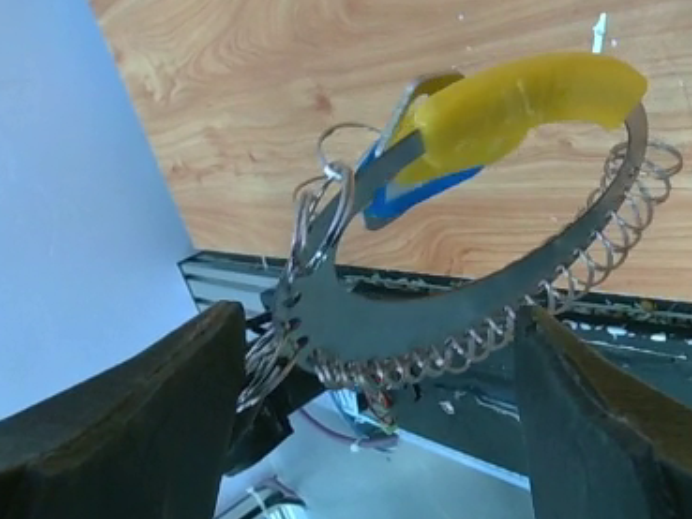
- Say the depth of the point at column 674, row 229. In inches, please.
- It's about 11.2 in away.
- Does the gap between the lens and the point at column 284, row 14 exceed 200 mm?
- yes
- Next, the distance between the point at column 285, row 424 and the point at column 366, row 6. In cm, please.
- Roughly 28.6 cm.
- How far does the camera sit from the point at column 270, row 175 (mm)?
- Maybe 557 mm.
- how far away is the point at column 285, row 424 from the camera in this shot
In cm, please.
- The point at column 285, row 424 sits about 51.4 cm away.
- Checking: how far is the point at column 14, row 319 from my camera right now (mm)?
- About 750 mm from the camera.
